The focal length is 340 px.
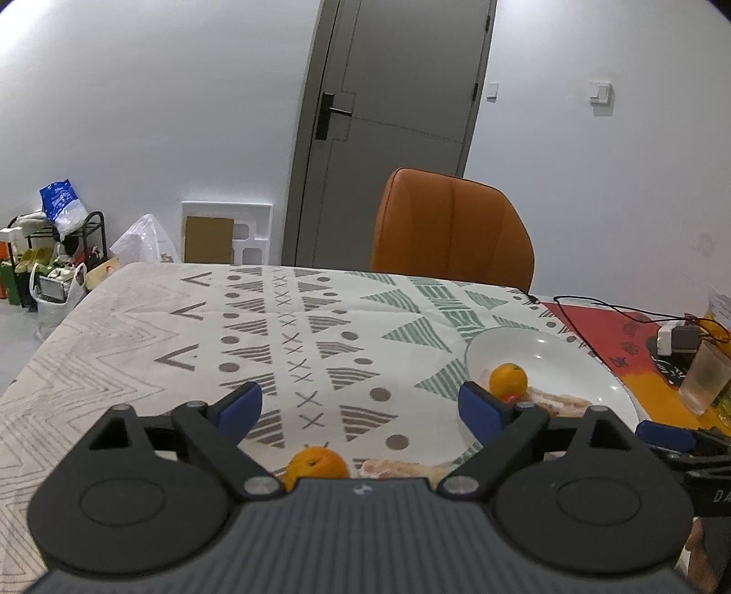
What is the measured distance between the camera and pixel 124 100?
1101 mm

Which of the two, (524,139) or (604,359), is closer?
(604,359)

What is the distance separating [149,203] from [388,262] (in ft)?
4.53

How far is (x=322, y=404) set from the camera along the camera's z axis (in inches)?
10.26

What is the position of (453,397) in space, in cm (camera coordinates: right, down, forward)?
(8.6, 8.7, 30.4)

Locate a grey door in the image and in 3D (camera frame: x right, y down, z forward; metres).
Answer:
[393,132], at (0.150, -0.850, 1.520)

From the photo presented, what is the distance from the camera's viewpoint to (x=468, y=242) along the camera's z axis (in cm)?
83.9

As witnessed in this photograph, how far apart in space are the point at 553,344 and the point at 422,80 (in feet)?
5.15

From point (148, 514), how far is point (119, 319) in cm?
34.7

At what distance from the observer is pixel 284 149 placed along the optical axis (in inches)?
57.21

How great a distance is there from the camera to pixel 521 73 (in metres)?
1.16

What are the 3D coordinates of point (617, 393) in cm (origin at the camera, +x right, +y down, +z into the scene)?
(28.5, 9.9, 29.1)

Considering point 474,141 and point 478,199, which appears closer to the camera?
point 478,199

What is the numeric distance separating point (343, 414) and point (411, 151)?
63.18 inches

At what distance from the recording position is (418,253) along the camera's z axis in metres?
0.76

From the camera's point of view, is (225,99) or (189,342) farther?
(225,99)

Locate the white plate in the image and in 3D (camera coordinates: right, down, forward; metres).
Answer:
(548,352), at (0.219, 0.055, 0.356)

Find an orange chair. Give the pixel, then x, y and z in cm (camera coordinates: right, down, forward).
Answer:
(452, 228), at (22.7, -19.4, 82.5)

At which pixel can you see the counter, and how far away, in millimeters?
(137, 329), 299 millimeters

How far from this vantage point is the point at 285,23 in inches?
44.61

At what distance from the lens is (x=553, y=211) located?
109.2 cm
